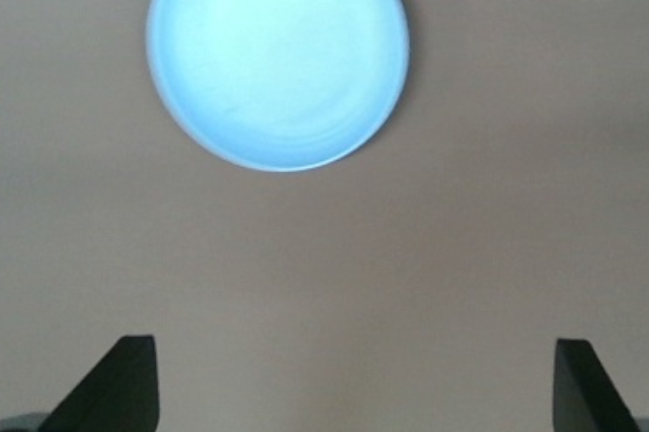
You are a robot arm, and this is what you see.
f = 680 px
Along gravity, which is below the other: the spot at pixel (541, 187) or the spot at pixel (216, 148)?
the spot at pixel (541, 187)

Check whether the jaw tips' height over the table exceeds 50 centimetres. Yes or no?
no

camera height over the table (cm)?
around 53 centimetres

